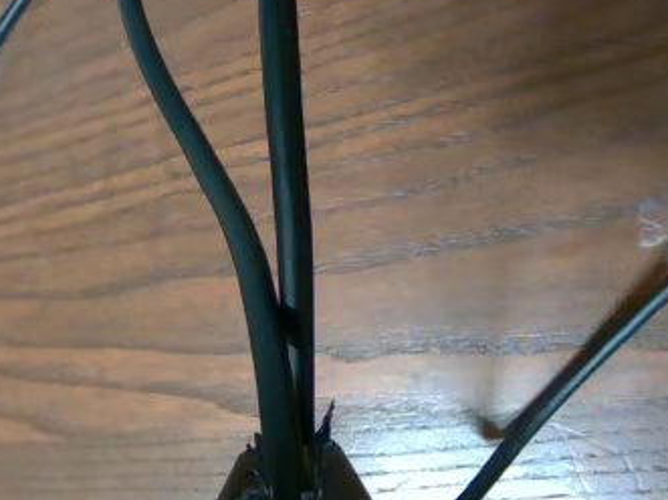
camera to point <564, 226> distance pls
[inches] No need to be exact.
7 in
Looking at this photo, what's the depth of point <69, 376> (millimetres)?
231 mm
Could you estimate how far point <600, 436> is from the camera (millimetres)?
171 mm
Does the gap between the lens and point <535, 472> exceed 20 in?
No
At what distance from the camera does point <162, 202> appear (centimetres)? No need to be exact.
21 cm
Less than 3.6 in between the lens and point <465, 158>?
No
